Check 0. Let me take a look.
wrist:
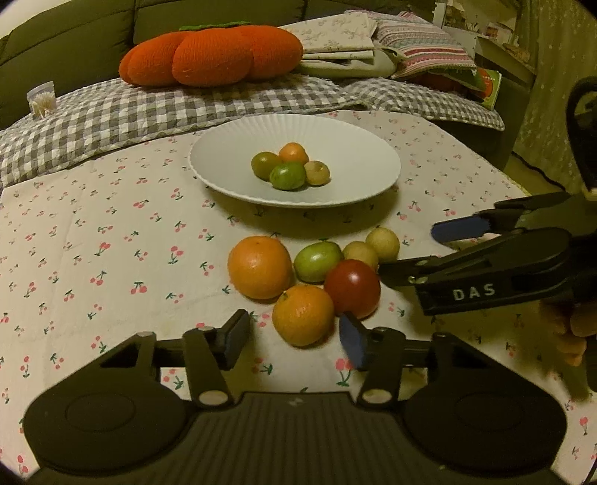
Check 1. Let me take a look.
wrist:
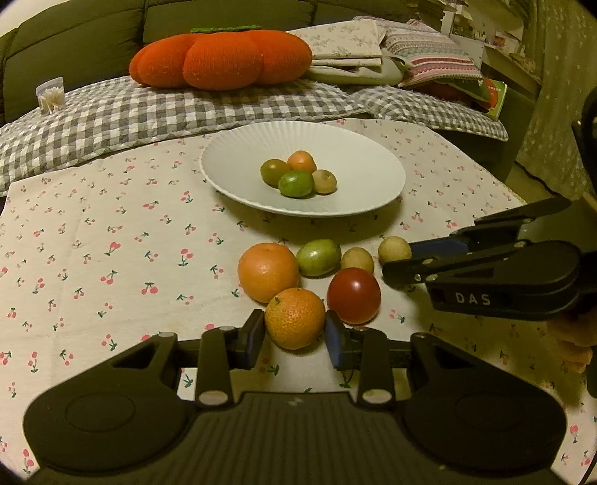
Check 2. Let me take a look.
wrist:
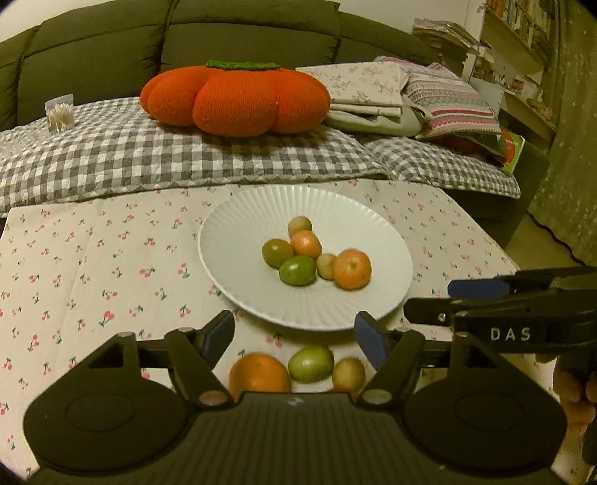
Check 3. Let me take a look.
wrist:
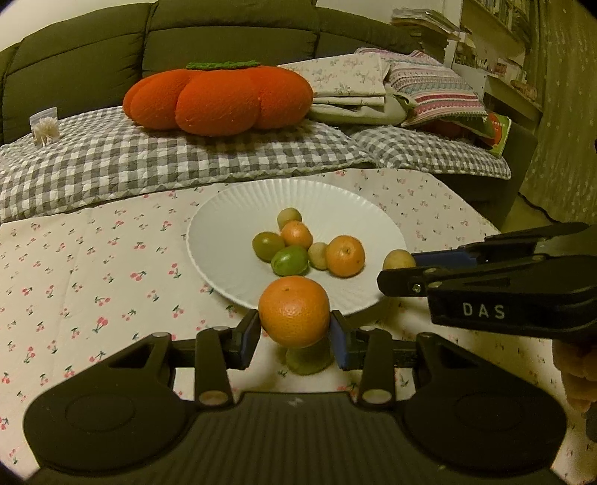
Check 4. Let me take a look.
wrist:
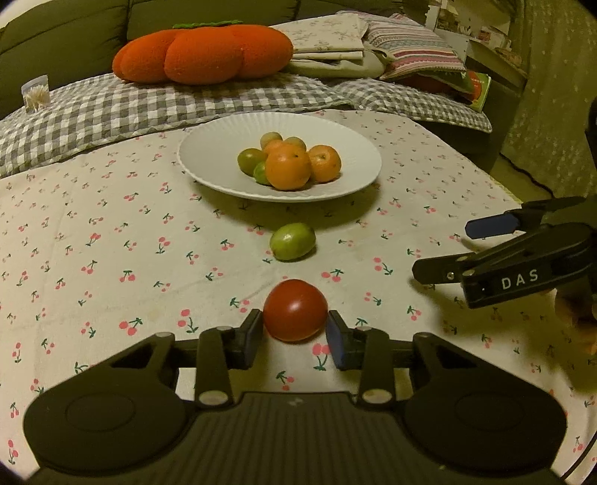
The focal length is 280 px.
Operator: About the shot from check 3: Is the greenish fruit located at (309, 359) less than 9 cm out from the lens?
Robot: no
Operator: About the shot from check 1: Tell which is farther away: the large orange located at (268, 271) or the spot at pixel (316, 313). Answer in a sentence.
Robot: Between the large orange located at (268, 271) and the spot at pixel (316, 313), the greater distance from the camera belongs to the large orange located at (268, 271).
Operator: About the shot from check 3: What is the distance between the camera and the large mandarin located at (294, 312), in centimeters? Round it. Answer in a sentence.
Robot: The range from the camera to the large mandarin located at (294, 312) is 14 cm.
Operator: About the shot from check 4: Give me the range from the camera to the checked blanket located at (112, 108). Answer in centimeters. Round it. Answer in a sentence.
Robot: The camera sees the checked blanket located at (112, 108) at a depth of 32 cm.
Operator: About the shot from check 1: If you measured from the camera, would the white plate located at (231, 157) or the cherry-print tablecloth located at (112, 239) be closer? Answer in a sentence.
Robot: Of the white plate located at (231, 157) and the cherry-print tablecloth located at (112, 239), the one in front from the camera's view is the cherry-print tablecloth.
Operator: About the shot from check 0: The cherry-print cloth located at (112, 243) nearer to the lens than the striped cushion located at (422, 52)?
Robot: yes
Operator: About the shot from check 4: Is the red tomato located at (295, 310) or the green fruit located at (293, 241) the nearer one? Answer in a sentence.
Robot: Of the red tomato located at (295, 310) and the green fruit located at (293, 241), the one in front from the camera's view is the red tomato.
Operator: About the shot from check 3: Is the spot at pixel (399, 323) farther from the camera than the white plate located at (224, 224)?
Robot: no
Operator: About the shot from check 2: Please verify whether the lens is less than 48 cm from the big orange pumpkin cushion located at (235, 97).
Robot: yes
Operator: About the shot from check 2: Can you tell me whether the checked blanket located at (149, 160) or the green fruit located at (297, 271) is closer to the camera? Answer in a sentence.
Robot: Of the checked blanket located at (149, 160) and the green fruit located at (297, 271), the one in front from the camera's view is the green fruit.
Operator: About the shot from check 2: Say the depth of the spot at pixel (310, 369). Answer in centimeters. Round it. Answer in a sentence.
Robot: From the lens, the spot at pixel (310, 369) is about 19 cm away.
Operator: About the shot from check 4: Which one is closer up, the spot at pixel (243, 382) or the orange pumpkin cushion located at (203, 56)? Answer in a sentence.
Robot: Of the spot at pixel (243, 382) and the orange pumpkin cushion located at (203, 56), the camera is closer to the spot at pixel (243, 382).
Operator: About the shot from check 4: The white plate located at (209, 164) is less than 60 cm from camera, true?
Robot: yes
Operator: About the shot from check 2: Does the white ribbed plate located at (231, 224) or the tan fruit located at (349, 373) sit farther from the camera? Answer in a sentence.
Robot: Given the white ribbed plate located at (231, 224) and the tan fruit located at (349, 373), the farther one from the lens is the white ribbed plate.
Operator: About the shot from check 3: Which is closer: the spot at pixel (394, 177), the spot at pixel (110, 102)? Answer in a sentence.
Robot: In the depth comparison of the spot at pixel (394, 177) and the spot at pixel (110, 102), the closer one is the spot at pixel (394, 177).
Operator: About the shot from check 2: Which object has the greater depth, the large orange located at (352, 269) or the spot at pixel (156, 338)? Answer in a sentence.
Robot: Of the large orange located at (352, 269) and the spot at pixel (156, 338), the more distant from the viewpoint is the large orange located at (352, 269).
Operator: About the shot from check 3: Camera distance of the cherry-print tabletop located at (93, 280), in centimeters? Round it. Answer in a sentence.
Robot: From where the picture was taken, the cherry-print tabletop located at (93, 280) is about 23 cm away.
